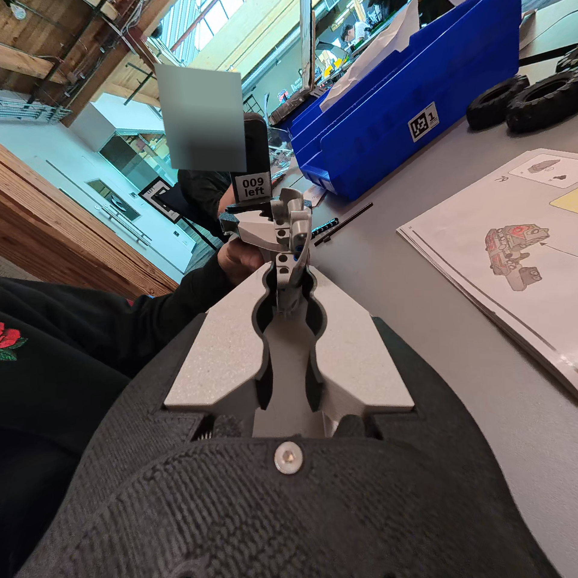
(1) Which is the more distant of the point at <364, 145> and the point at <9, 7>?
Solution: point at <9, 7>
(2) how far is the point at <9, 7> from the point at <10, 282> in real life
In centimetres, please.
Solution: 460.3
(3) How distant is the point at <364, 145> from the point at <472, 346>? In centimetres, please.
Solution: 29.6
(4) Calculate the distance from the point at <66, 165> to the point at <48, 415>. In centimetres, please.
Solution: 480.0
